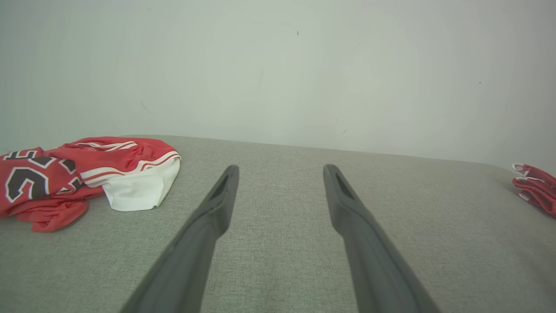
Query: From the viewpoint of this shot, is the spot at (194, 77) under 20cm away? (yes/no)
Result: No
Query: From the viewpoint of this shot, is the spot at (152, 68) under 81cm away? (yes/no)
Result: Yes
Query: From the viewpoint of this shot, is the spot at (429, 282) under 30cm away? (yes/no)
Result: Yes
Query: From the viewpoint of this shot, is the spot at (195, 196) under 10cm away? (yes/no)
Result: No
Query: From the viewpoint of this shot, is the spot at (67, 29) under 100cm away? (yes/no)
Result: Yes
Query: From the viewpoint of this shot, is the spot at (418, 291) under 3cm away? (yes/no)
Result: No
